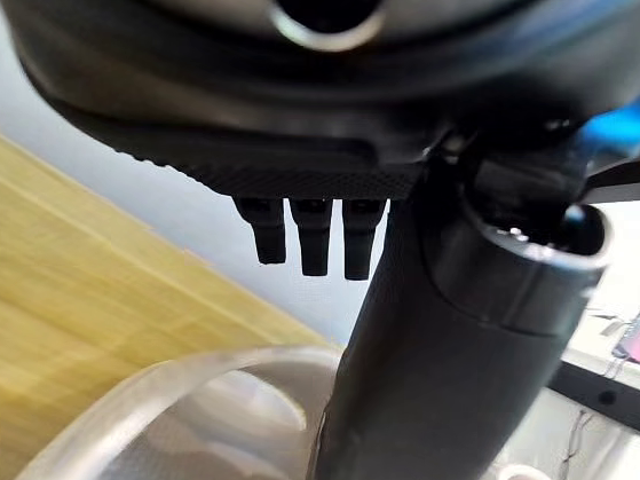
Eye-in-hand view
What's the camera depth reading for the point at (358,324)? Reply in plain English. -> 74 mm.
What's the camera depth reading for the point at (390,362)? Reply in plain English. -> 65 mm.
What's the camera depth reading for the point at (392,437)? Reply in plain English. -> 72 mm.
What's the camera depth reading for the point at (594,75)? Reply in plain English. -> 45 mm.
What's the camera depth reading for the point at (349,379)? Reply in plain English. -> 77 mm.
